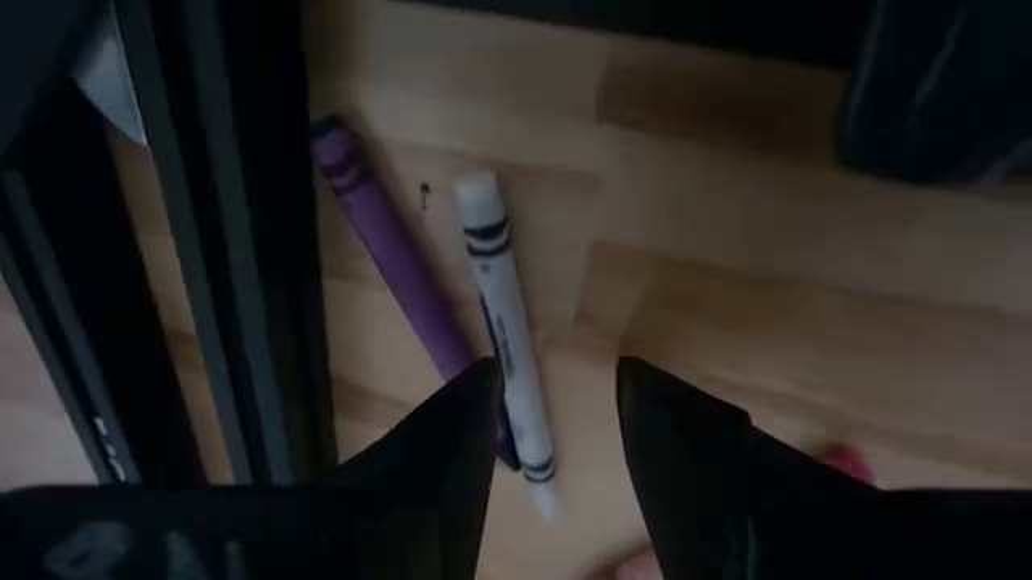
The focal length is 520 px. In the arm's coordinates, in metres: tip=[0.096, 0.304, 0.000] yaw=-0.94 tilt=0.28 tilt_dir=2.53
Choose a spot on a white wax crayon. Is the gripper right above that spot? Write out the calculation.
White wax crayon: pixel (503, 345)
Where the gripper would land: (570, 377)
Gap right in the image ~ -0.014 m
Gap up in the image ~ 0.009 m
Image right, in the arm's axes = (cos(yaw), sin(yaw)) = (cos(-0.94), sin(-0.94)) = (0.590, -0.808)
Image up, in the arm's axes = (-sin(yaw), cos(yaw)) = (0.808, 0.590)
Move = gap right * image right + gap up * image up = -0.014 * (0.590, -0.808) + 0.009 * (0.808, 0.590) = (-0.001, 0.017) m
New position = tip + move = (0.096, 0.304) + (-0.001, 0.017) = (0.095, 0.321) m
Distance to move = sqrt((-0.001)**2 + 0.017**2) = 0.017 m
Lined up (within 0.02 m)? 0.017 < 0.02, so yes
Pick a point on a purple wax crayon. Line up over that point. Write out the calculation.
Purple wax crayon: pixel (395, 281)
Where the gripper would land: (570, 377)
Gap right in the image ~ -0.036 m
Gap up in the image ~ 0.022 m
Image right, in the arm's axes = (cos(yaw), sin(yaw)) = (cos(-0.94), sin(-0.94)) = (0.590, -0.808)
Image up, in the arm's axes = (-sin(yaw), cos(yaw)) = (0.808, 0.590)
Move = gap right * image right + gap up * image up = -0.036 * (0.590, -0.808) + 0.022 * (0.808, 0.590) = (-0.003, 0.042) m
New position = tip + move = (0.096, 0.304) + (-0.003, 0.042) = (0.093, 0.346) m
Distance to move = sqrt((-0.003)**2 + 0.042**2) = 0.042 m
Lined up already (within 0.02 m)? 0.042 >= 0.02, so no
